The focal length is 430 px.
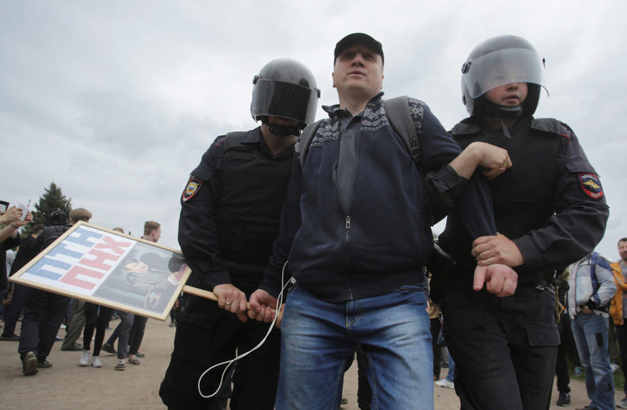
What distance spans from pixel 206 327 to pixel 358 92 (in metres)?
1.51

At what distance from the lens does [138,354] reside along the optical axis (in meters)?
7.43

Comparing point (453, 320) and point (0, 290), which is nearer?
point (453, 320)

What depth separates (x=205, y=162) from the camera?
2.57 meters

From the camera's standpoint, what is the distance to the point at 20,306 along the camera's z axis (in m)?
7.35

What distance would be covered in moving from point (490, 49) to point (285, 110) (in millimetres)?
1171

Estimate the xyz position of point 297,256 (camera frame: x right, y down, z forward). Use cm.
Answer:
(-7, 22, 183)

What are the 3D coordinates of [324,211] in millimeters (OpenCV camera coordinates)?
(45, 29, 1779)

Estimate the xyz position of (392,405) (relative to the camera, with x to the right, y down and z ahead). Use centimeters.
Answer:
(28, 71, 151)

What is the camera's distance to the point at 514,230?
1.92 metres

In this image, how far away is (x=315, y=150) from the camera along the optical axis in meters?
2.00

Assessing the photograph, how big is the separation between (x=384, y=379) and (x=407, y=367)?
0.36ft

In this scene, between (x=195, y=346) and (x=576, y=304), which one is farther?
(x=576, y=304)

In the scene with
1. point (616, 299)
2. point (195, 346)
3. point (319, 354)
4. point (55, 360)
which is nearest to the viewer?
point (319, 354)

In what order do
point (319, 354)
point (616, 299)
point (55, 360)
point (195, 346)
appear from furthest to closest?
point (55, 360)
point (616, 299)
point (195, 346)
point (319, 354)

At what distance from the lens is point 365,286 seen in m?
1.65

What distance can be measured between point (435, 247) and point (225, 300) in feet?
3.48

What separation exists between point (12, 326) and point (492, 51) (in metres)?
8.96

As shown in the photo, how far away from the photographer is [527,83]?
6.97 ft

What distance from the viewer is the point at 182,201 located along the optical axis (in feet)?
8.16

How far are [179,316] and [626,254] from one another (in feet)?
19.2

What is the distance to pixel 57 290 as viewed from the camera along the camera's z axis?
1.85 m

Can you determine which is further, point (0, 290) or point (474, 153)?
point (0, 290)
